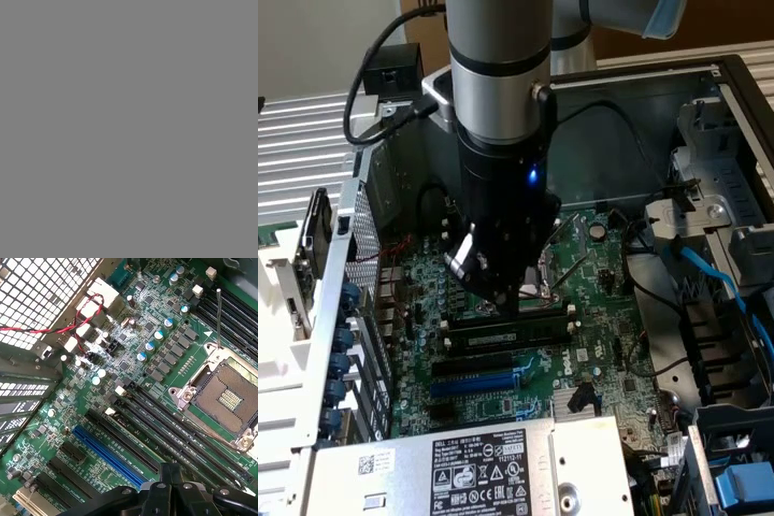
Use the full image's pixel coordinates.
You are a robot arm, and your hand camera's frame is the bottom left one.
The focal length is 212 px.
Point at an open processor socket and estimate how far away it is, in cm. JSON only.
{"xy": [232, 398], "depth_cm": 20.5}
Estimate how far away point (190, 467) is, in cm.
20.4
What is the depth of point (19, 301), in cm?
13.5
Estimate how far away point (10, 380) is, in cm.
14.8
